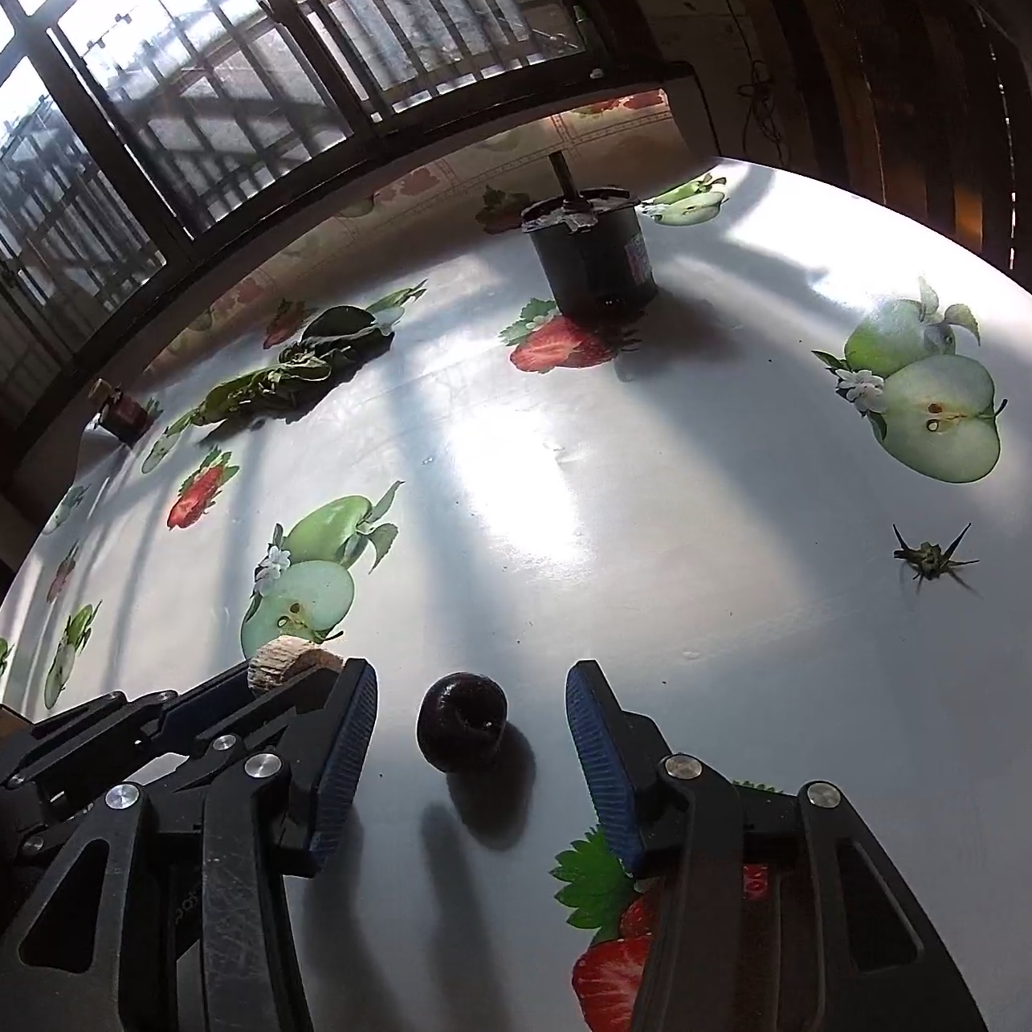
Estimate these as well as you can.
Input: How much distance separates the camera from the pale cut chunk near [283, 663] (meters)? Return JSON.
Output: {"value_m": 0.150}
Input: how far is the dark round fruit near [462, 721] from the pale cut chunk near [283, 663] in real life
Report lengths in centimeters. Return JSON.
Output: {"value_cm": 6.7}
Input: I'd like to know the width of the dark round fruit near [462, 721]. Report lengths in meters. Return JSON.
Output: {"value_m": 0.023}
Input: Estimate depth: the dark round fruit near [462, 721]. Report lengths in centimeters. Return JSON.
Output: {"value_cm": 11.7}
